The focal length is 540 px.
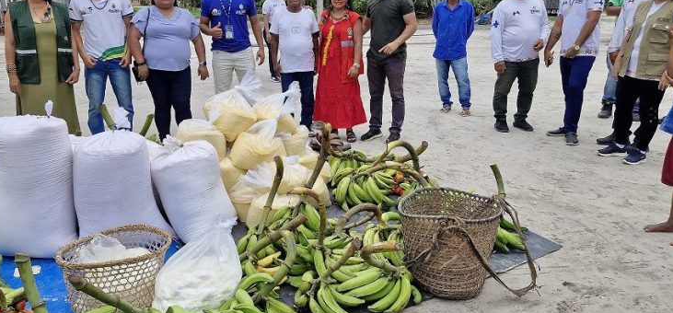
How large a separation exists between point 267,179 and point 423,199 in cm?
115

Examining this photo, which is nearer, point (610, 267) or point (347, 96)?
point (610, 267)

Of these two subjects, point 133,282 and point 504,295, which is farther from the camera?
point 504,295

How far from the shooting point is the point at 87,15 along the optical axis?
485cm

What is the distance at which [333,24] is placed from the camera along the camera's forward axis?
580 centimetres

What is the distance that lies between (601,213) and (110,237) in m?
3.63

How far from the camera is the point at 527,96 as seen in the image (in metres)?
6.74

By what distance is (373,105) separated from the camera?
20.7 ft

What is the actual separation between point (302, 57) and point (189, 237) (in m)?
2.87

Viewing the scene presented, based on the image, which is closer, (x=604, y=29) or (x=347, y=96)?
(x=347, y=96)

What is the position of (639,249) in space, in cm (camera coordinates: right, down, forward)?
(203, 63, 371)

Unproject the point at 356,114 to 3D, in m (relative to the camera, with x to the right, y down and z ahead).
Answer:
(0.23, -0.48, 6.19)

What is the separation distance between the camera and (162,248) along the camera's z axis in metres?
2.75

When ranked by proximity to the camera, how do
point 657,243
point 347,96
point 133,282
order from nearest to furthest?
point 133,282 → point 657,243 → point 347,96

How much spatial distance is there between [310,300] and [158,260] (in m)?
0.82

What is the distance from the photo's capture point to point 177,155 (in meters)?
3.51

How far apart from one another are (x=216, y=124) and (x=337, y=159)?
1192mm

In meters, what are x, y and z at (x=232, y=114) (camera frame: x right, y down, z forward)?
(-0.81, -0.33, 4.17)

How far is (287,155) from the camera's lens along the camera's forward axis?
4.50 meters

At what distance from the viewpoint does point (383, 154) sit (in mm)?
4258

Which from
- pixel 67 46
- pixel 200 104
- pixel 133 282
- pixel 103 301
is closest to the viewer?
pixel 103 301

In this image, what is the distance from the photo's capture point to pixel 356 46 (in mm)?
5813

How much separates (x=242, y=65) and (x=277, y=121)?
5.48 ft
